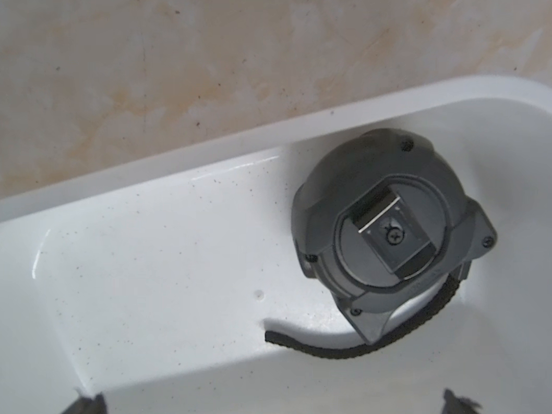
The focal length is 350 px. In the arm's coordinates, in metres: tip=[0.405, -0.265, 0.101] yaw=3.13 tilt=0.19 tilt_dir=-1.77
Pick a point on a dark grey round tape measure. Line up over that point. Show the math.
Dark grey round tape measure: pixel (385, 226)
Going straight down, the gripper lands at: (252, 267)
Error right in the image ≈ 0.048 m
Error up in the image ≈ 0.035 m
Image right, in the arm's axes = (cos(yaw), sin(yaw)) = (cos(3.13), sin(3.13)) = (-1.000, 0.012)
Image up, in the arm's axes = (-sin(yaw), cos(yaw)) = (-0.012, -1.000)
Move = error right · image right + error up · image up = 0.048 · (-1.000, 0.012) + 0.035 · (-0.012, -1.000) = (-0.048, -0.034) m
Target = tip + move = (0.405, -0.265) + (-0.048, -0.034) = (0.357, -0.299) m
Length of the move = √((-0.048)² + (-0.034)²) = 0.059 m
Lined up before the move (within 0.02 m)? 0.059 ≥ 0.02, so no
